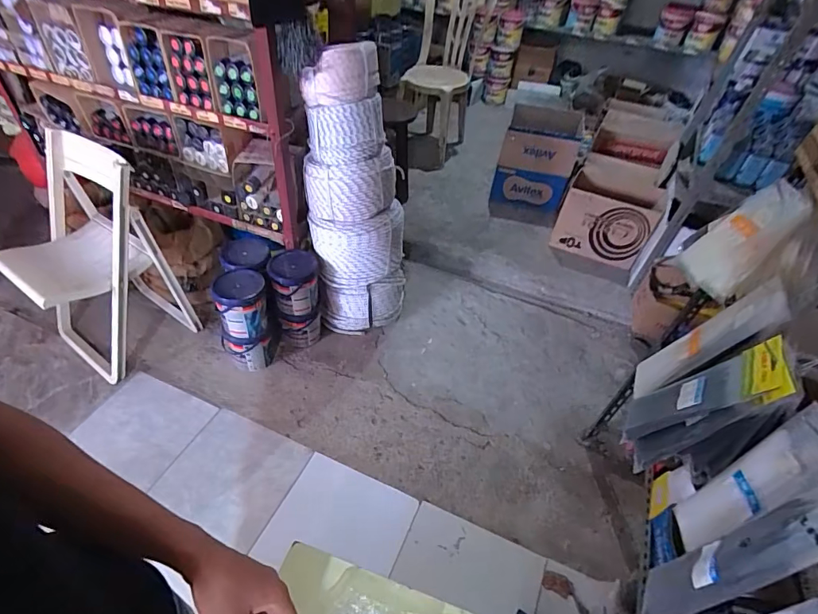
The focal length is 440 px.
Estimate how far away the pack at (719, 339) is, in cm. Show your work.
Edges: (632, 396), (787, 296)
Real size: about 31.0 cm
Size in pixels = sqrt((787 - 632)^2 + (396 - 296)^2) = 184 px
Distance from the camera = focal length * real size / size in pixels = 440 * 31.0 / 184 = 74.1 cm
